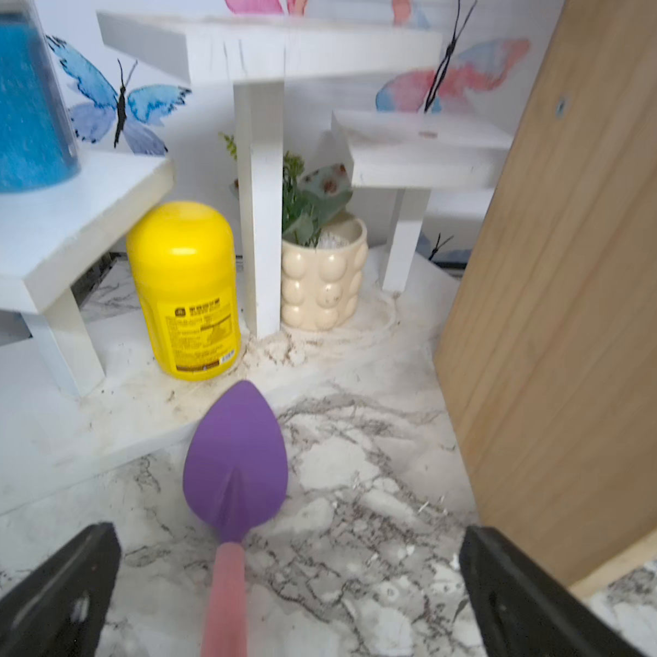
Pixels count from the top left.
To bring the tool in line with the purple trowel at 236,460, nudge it left.
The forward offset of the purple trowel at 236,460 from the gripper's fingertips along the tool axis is 5.0 inches.
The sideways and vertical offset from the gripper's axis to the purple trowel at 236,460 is 1.4 inches to the left and 3.9 inches down.
